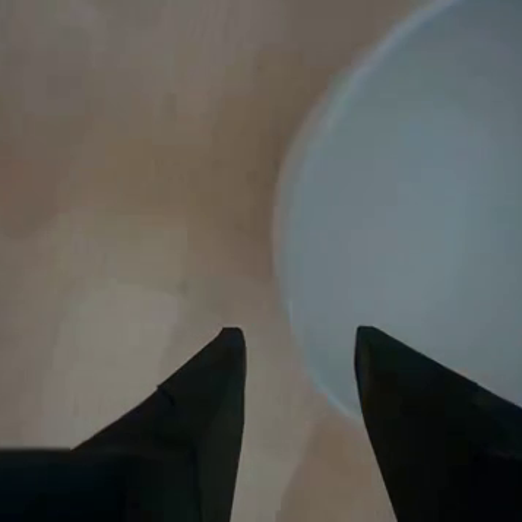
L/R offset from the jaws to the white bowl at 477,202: right: 9 centimeters
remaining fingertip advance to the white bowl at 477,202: 13 centimeters
